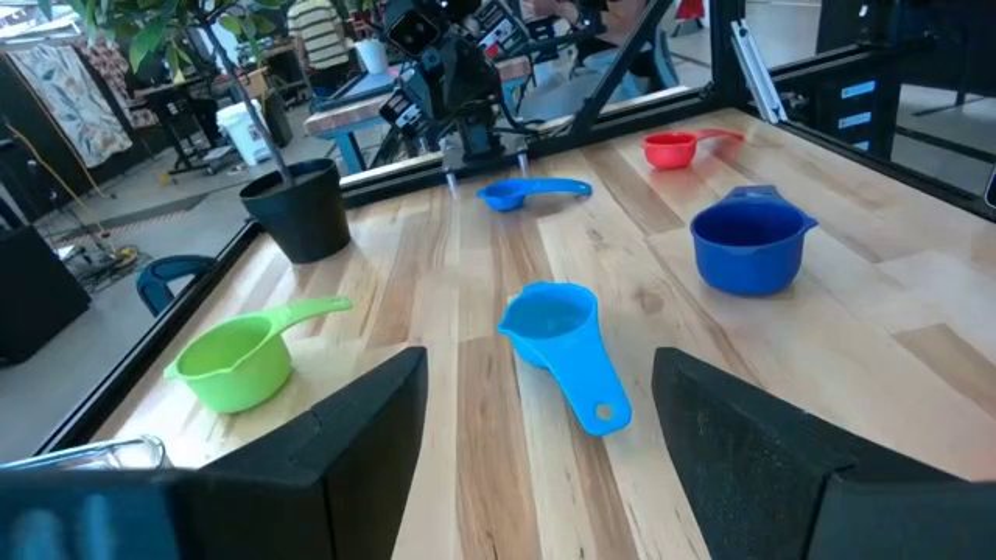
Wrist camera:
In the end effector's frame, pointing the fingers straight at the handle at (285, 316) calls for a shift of 19 cm to the left and 11 cm down.
